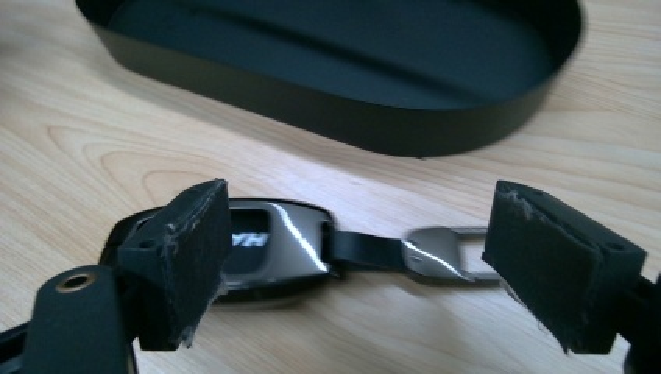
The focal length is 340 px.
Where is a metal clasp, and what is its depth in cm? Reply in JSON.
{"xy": [432, 243], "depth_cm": 12.6}
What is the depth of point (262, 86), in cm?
15.6
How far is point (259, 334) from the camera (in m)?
0.118
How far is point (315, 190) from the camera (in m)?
0.150
